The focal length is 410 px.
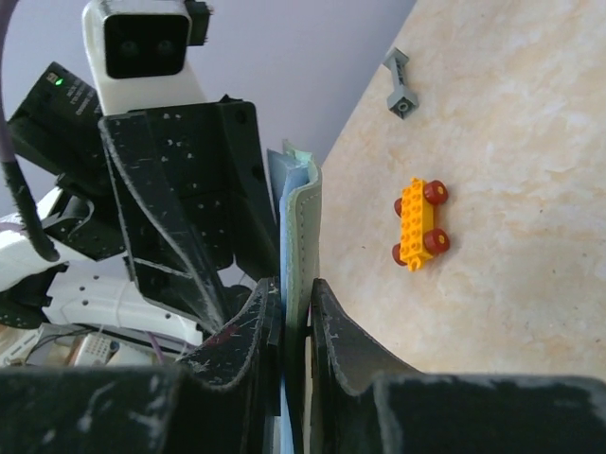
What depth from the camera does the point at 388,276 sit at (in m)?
0.50

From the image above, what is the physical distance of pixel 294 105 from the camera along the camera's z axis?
0.79 m

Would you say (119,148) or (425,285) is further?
(425,285)

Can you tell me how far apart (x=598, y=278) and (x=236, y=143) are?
0.931 ft

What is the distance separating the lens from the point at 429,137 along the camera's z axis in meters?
0.55

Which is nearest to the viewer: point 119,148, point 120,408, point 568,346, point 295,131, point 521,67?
point 120,408

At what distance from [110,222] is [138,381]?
12.42 inches

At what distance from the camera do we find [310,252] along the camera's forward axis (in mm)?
121

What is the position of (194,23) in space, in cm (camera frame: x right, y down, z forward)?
(-5.6, -10.5, 21.2)

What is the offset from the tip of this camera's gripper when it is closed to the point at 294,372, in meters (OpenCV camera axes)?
(-0.001, 0.022, -0.027)

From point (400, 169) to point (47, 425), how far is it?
57.0 centimetres

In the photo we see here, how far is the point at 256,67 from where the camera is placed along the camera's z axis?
2.446ft

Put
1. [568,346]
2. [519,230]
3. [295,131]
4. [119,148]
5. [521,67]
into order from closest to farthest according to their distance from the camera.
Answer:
[119,148]
[568,346]
[519,230]
[521,67]
[295,131]

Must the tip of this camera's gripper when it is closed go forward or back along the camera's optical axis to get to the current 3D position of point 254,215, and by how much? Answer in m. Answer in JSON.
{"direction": "forward", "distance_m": 0.068}

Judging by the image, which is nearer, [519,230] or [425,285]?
[519,230]

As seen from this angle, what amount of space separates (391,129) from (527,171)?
0.889ft

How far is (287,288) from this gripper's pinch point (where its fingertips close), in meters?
0.03

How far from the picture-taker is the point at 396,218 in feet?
1.76

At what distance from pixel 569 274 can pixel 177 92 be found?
0.32 meters

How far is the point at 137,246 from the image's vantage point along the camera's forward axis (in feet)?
0.73

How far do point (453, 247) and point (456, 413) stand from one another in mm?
429

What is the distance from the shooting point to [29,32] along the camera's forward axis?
62.5cm

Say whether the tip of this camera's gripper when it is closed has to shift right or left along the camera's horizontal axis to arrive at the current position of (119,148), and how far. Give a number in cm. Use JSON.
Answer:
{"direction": "left", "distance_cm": 8.7}

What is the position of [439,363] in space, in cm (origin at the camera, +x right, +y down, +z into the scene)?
(13.2, 13.2, 39.0)

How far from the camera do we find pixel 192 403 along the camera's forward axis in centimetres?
3.4

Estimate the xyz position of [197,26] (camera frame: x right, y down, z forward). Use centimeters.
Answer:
(-5.5, -10.5, 21.4)

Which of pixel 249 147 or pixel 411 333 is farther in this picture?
pixel 411 333
